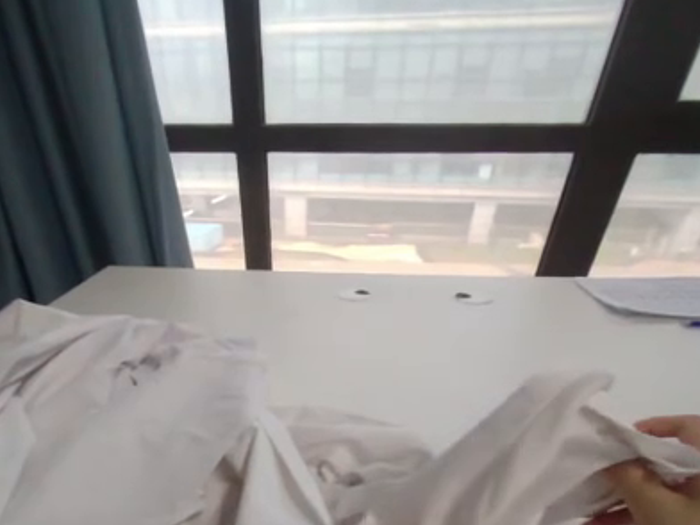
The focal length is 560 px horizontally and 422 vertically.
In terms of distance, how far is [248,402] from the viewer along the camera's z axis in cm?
46.8

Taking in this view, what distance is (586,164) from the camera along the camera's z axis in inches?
57.89

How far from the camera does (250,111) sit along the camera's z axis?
140.6 cm

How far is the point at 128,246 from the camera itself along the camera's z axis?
1.328 m

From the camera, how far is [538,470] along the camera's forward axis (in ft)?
0.890

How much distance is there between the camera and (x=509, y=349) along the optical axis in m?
0.773

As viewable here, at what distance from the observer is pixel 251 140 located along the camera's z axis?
4.762 feet

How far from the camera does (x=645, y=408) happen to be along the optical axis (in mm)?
607

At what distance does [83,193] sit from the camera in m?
1.351

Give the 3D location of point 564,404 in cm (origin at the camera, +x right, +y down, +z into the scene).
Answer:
(10.8, 9.4, 27.7)
